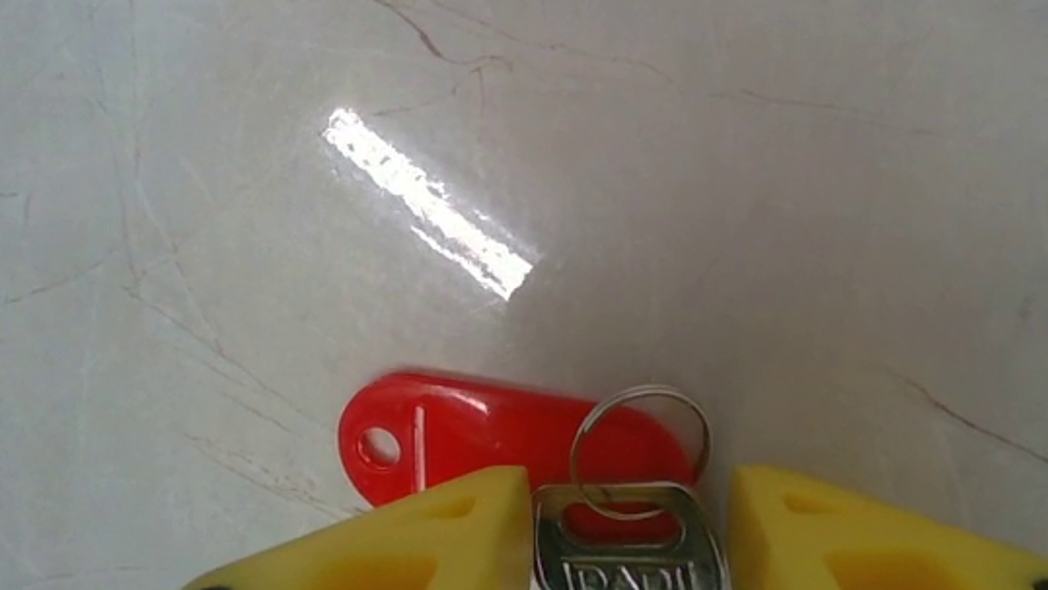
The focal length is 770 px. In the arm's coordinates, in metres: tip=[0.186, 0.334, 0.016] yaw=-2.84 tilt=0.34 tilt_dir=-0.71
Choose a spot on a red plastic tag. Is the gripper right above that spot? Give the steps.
Red plastic tag: pixel (468, 435)
Spot straight below the gripper: (628, 500)
Offset right in the image ≈ -0.021 m
Offset up in the image ≈ 0.007 m
Image right, in the arm's axes = (cos(yaw), sin(yaw)) = (cos(-2.84), sin(-2.84)) = (-0.955, -0.297)
Image up, in the arm's axes = (-sin(yaw), cos(yaw)) = (0.297, -0.955)
Move = offset right × image right + offset up × image up = -0.021 × (-0.955, -0.297) + 0.007 × (0.297, -0.955) = (0.022, 0.000) m
Goal = tip + move = (0.186, 0.334) + (0.022, 0.000) = (0.208, 0.334) m
Length of the move = √(0.022² + 0.000²) = 0.022 m
Lined up (within 0.02 m)? 0.022 ≥ 0.02, so no
